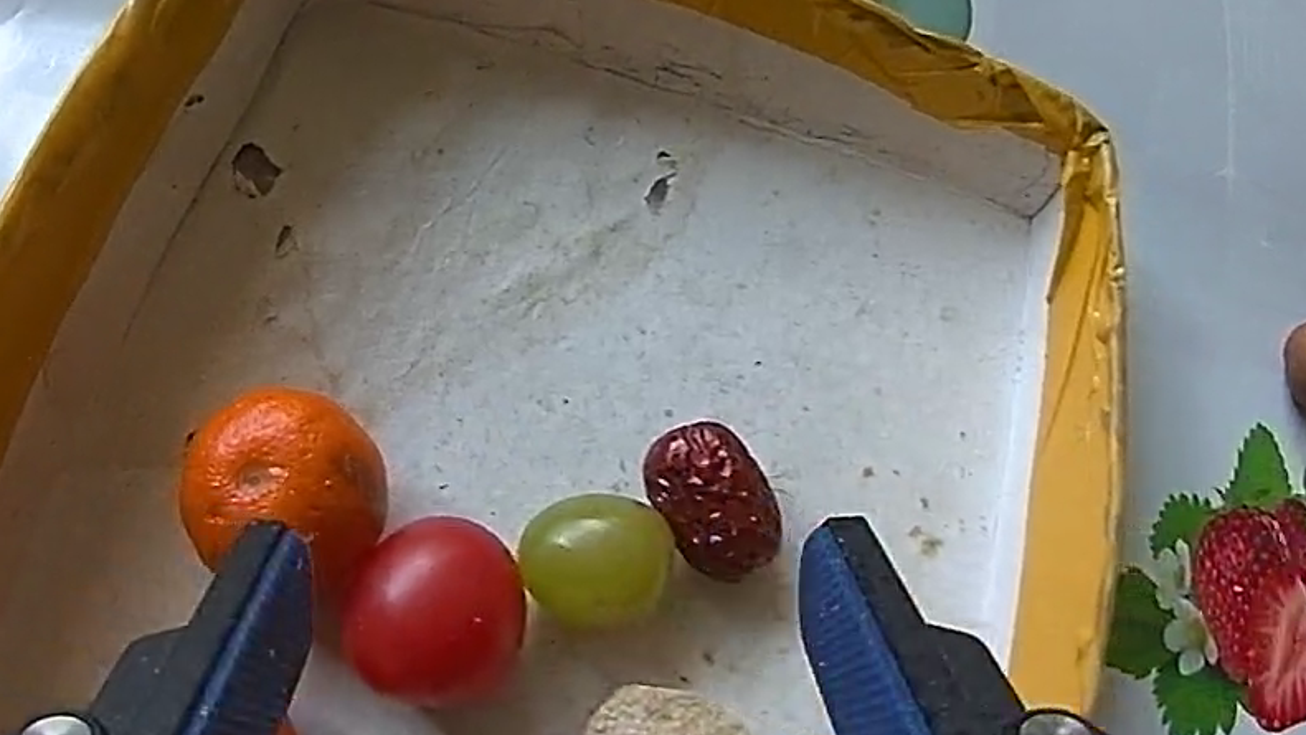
Is the green grape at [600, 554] too wide to be grasped by fingers that can open only to 10 mm?
1) No
2) Yes
2)
Direction check: does moving the orange at [288, 458] to the green grape mean going left or right in the image?
1) right
2) left
1)
